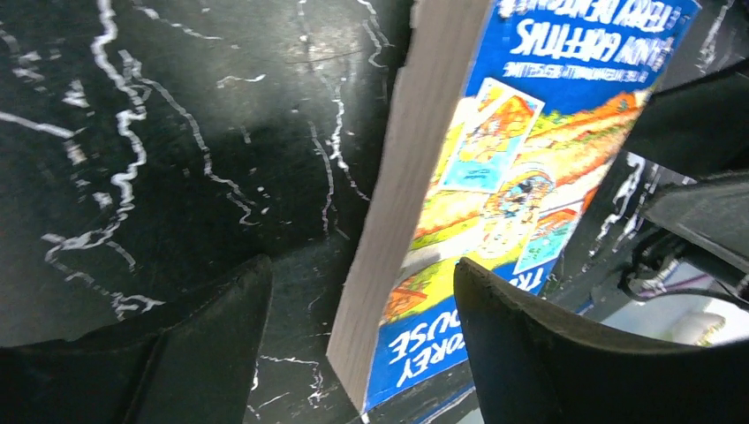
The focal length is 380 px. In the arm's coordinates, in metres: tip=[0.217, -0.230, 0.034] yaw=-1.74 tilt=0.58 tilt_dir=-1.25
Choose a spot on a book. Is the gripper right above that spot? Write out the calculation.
Book: at (529, 74)
Spot straight below the gripper: (340, 236)
Error right in the picture ≈ 0.059 m
Error up in the picture ≈ 0.066 m
Picture right, in the arm's axes = (cos(yaw), sin(yaw)) = (cos(-1.74), sin(-1.74)) = (-0.168, -0.986)
Picture up, in the arm's axes = (-sin(yaw), cos(yaw)) = (0.986, -0.168)
Move = error right · picture right + error up · picture up = 0.059 · (-0.168, -0.986) + 0.066 · (0.986, -0.168) = (0.055, -0.069) m
New position = tip + move = (0.217, -0.230) + (0.055, -0.069) = (0.272, -0.299) m
Distance to move = √(0.055² + (-0.069)²) = 0.088 m
Lined up (within 0.02 m)? 0.088 ≥ 0.02, so no
